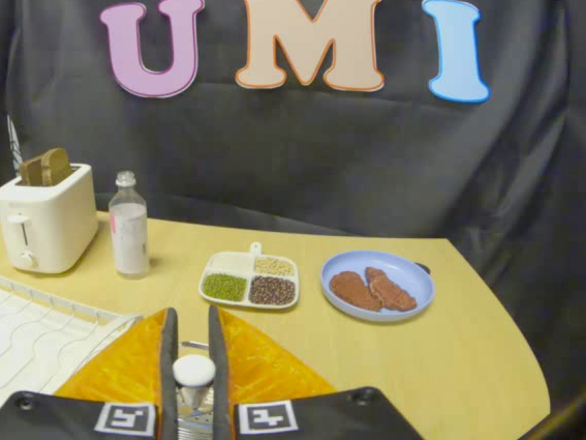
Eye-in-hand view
Is the camera more than 200 centimetres away from the spot at (383, 159)?
1. No
2. Yes
1
Tell me how far into the scene the spot at (280, 126) sits, measured from the camera.
1. 122.9 centimetres
2. 195.3 centimetres
3. 77.3 centimetres
3
Estimate the camera's range to the spot at (321, 82).
1. 33.6 centimetres
2. 72.8 centimetres
2
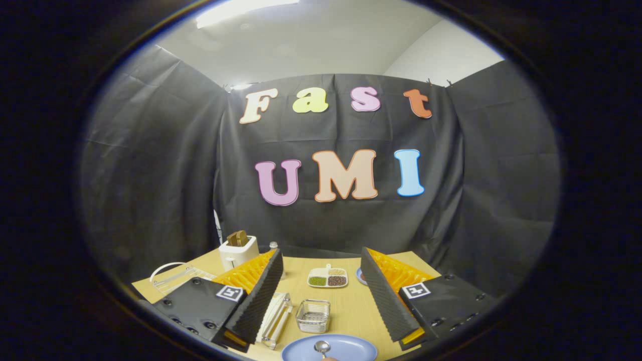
Is the camera more than 50 centimetres away from the spot at (254, 217)?
1. Yes
2. No
1
Tell me how far into the scene the spot at (308, 226) sits, measured from the camera.
1. 166.9 centimetres
2. 91.4 centimetres
2
Estimate the camera's range to the spot at (259, 145).
1. 151.4 centimetres
2. 97.8 centimetres
2
